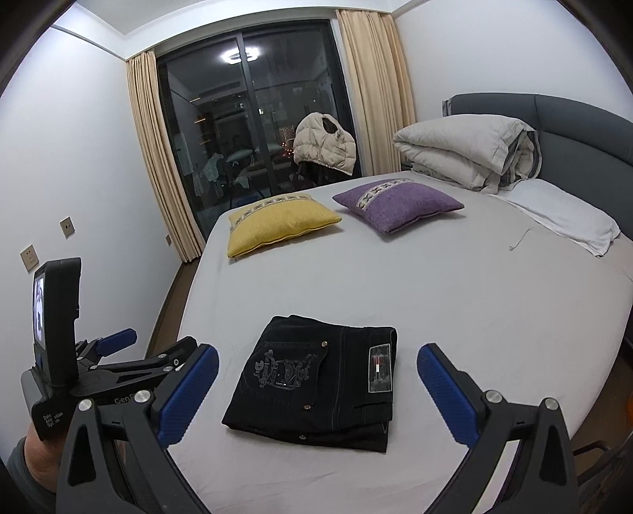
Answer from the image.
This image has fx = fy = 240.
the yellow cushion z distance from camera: 0.83 m
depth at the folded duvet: 0.95 m
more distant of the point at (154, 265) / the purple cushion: the point at (154, 265)
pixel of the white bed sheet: (455, 285)
